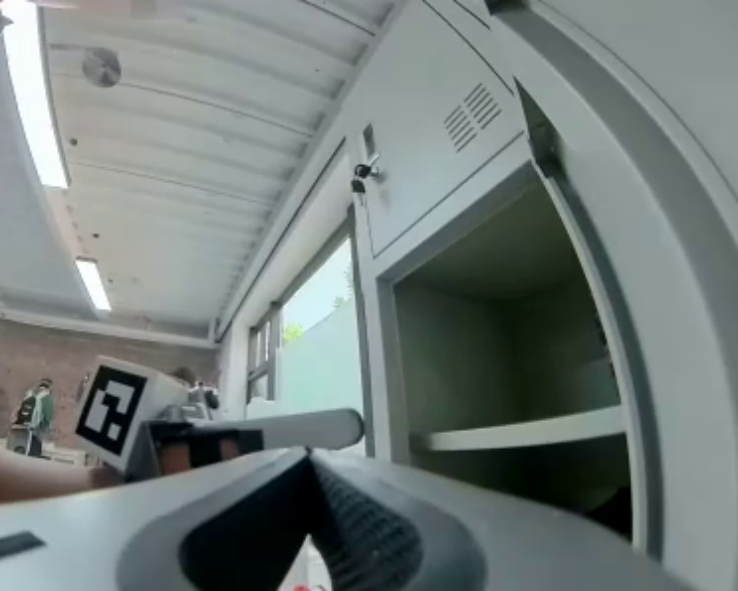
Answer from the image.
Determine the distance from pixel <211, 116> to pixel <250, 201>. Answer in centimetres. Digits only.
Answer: 84.9
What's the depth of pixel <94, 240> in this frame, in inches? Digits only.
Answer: 92.2
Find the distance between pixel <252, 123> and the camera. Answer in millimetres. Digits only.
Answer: 1754
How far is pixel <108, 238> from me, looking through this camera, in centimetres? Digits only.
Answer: 236.7
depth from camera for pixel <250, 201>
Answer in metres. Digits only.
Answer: 2.388
